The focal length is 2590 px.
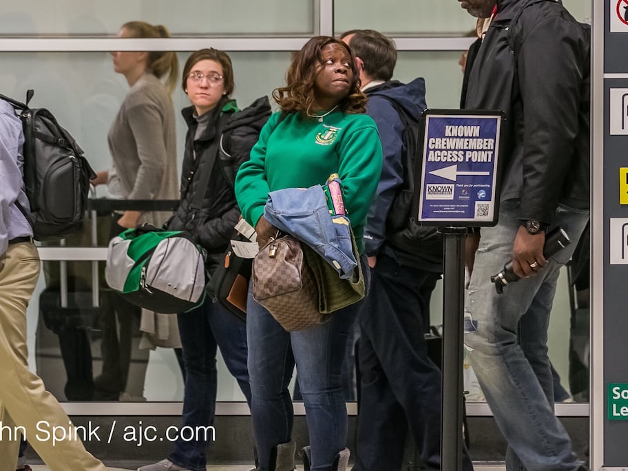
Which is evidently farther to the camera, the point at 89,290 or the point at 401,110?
the point at 89,290

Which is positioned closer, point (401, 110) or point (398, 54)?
point (401, 110)

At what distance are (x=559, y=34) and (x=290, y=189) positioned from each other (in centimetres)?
117

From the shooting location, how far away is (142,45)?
14.1m

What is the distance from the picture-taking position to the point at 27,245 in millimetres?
10151

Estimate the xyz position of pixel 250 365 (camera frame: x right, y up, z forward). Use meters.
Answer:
(-0.25, -0.51, 10.18)

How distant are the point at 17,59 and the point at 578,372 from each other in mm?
3512

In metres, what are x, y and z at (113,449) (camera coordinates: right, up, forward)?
(-1.06, -1.13, 13.72)

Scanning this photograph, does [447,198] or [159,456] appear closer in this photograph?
[447,198]

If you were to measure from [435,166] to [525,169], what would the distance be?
80 cm

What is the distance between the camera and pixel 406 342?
11.4 m

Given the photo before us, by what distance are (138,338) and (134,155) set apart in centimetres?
100

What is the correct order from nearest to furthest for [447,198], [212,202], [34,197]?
[447,198], [34,197], [212,202]

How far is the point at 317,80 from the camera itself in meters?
9.89

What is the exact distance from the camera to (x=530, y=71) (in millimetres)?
9279

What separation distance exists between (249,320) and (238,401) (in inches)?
151

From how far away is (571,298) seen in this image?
14.0 m

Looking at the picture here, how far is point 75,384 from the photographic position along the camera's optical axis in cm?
1414

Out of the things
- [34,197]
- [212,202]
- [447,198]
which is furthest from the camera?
[212,202]

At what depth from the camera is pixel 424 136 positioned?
8433 millimetres

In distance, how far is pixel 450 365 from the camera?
856 cm

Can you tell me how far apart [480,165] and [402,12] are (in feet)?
18.5

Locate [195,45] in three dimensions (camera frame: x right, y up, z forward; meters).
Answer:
(-0.64, 1.03, 14.01)
